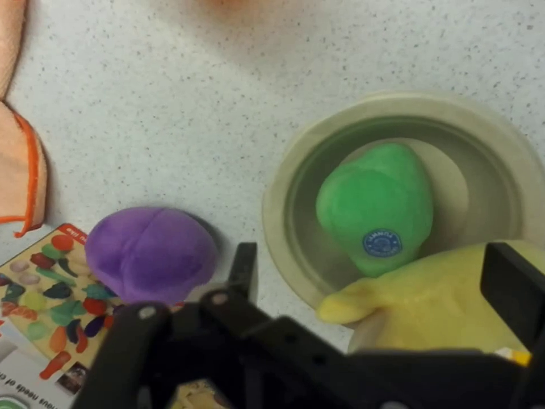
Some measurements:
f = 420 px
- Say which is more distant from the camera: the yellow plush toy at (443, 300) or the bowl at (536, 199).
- the bowl
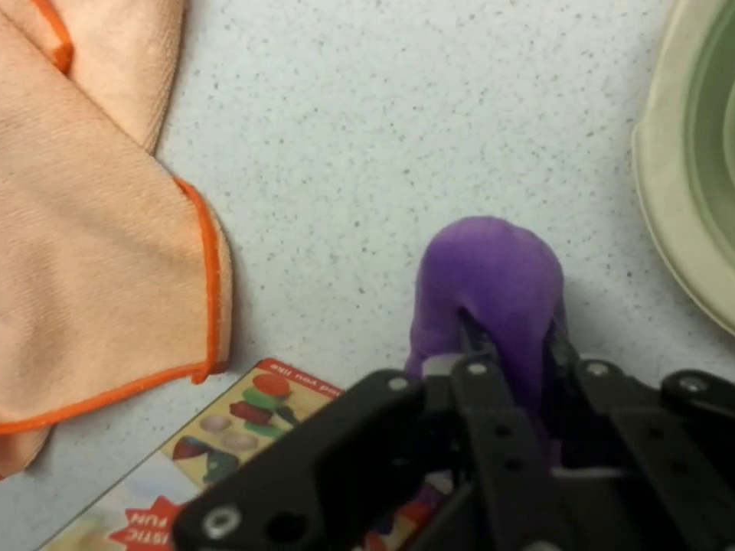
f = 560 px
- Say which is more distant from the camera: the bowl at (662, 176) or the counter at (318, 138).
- the counter
